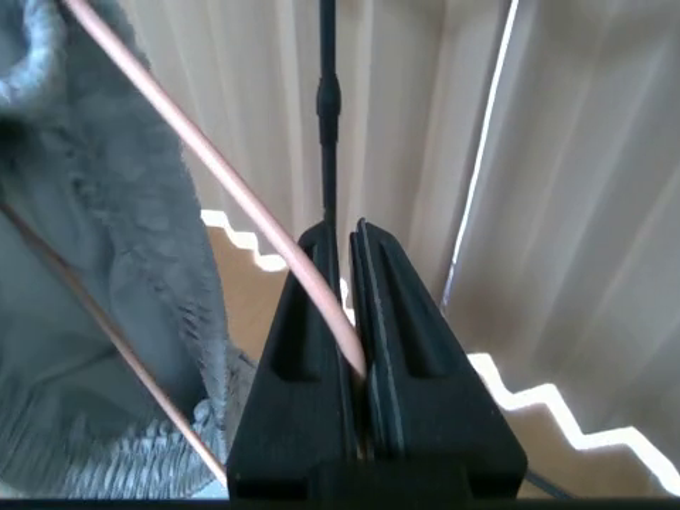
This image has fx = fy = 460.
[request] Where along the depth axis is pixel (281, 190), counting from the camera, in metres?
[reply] 1.115 m.
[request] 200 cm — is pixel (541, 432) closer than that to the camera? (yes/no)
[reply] Yes.
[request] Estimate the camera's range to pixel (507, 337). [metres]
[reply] 1.045 m.
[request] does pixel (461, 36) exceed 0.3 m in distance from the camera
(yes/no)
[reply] Yes.
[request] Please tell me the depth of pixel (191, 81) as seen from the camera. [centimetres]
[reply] 101.1 cm.
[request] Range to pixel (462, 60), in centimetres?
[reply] 68.9 cm.
